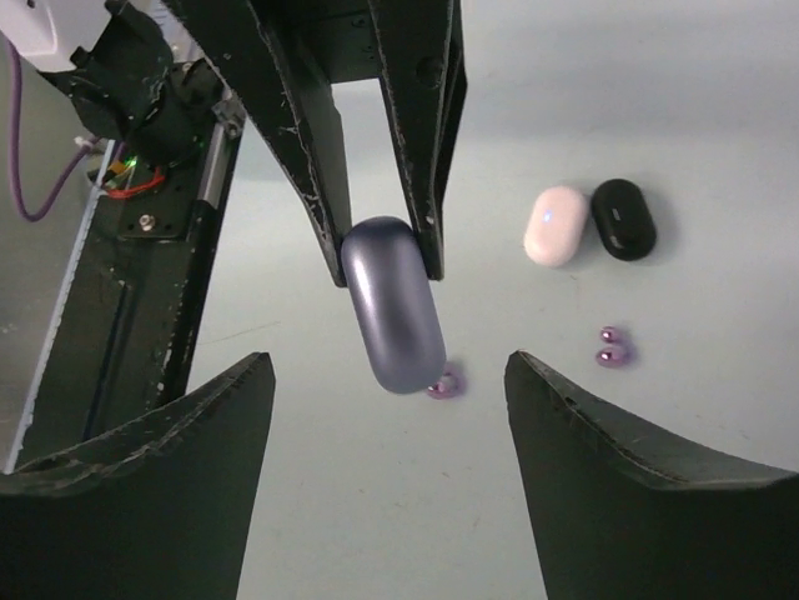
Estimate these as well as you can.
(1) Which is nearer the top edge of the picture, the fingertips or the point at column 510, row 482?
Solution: The fingertips are closer to the top edge than the point at column 510, row 482.
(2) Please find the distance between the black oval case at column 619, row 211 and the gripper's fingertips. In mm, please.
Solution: It's 312 mm.
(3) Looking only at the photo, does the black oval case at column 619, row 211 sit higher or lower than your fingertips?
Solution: In the photo, the black oval case at column 619, row 211 appears higher than the fingertips.
